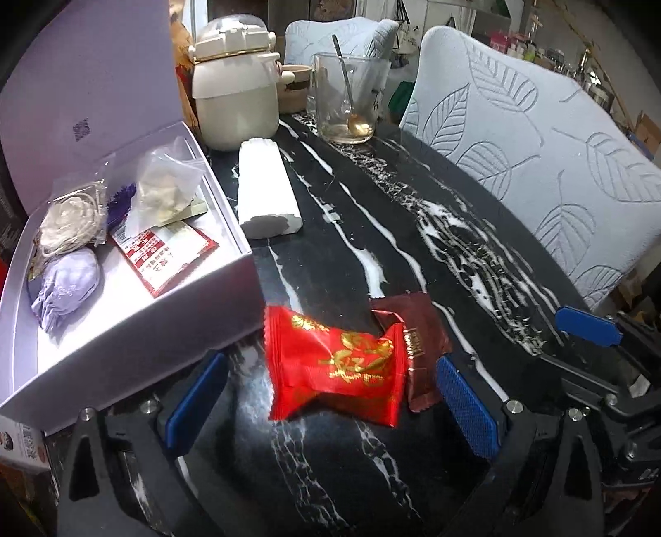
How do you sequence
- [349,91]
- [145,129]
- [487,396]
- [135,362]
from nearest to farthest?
[487,396] < [135,362] < [145,129] < [349,91]

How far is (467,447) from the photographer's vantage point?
0.102 meters

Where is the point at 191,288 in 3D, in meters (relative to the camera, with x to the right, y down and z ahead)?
(-0.053, 0.004, 0.087)

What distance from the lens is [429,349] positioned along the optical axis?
0.413 feet

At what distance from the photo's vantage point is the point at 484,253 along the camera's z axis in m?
0.185

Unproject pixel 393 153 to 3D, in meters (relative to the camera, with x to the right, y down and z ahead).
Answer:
(0.076, -0.150, 0.269)

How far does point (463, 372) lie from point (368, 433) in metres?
0.057

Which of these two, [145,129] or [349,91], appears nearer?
[145,129]

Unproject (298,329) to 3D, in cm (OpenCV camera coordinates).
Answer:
(-1.3, 2.1, 10.7)

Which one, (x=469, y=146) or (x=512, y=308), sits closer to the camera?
(x=512, y=308)

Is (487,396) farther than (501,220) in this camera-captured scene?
No

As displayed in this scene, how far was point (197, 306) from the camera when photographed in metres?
0.095

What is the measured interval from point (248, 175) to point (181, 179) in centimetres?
6.0

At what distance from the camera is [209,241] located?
0.538ft

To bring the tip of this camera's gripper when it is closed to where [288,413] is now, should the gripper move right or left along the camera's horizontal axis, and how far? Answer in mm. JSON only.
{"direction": "left", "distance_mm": 18}

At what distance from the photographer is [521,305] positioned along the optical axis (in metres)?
0.158

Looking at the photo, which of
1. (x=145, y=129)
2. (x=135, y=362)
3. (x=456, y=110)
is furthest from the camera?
(x=456, y=110)

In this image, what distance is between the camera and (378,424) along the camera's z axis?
4.40 inches

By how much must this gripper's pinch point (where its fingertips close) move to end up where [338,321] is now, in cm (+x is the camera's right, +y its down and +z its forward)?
(0.6, -1.1, 1.4)

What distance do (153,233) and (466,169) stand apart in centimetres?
38.2

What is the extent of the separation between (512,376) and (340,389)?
4.79 inches

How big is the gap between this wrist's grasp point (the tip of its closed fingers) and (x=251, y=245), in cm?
9.0

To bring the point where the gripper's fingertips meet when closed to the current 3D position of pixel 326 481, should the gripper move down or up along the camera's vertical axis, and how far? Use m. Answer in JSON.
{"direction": "down", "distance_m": 0.062}

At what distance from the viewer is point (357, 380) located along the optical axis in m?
0.097

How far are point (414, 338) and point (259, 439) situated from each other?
96 millimetres

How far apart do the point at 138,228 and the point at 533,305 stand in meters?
0.299

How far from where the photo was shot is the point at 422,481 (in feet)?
0.304
